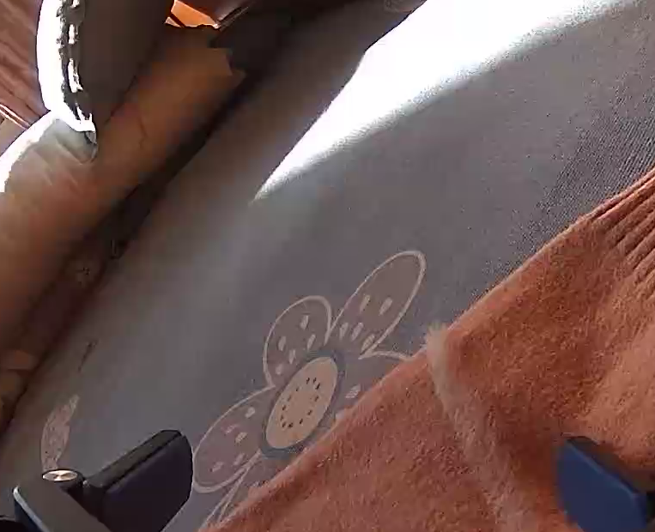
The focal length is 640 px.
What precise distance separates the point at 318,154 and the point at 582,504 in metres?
0.357

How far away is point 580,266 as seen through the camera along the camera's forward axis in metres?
0.172

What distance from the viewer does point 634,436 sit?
0.122 metres

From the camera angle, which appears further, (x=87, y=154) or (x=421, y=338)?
(x=87, y=154)

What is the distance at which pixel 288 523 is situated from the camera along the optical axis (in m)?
0.216

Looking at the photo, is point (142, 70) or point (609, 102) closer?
point (609, 102)

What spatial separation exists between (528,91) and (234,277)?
0.743 feet

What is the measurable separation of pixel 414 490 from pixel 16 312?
0.757 m

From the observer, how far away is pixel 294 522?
0.701 feet

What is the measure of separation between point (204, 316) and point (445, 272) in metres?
0.222

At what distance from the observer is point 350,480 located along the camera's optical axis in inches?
7.98

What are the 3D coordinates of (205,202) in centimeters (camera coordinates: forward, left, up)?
(60.1, 11.6, 6.0)

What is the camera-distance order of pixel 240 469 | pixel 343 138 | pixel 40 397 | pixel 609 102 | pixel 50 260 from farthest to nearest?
pixel 50 260
pixel 40 397
pixel 343 138
pixel 240 469
pixel 609 102

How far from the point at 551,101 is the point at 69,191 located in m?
0.654

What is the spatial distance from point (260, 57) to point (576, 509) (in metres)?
0.770

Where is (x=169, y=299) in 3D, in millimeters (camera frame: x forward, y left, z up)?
(506, 127, -26)

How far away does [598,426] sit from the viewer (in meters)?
0.136

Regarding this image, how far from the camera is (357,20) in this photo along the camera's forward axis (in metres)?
0.584

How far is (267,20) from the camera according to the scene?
0.828 meters

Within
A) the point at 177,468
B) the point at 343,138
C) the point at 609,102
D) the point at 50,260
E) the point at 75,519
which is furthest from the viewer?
the point at 50,260

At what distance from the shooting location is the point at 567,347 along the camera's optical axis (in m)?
0.162

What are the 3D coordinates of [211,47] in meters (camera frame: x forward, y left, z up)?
(0.786, 0.152, 0.281)

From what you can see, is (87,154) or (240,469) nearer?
(240,469)
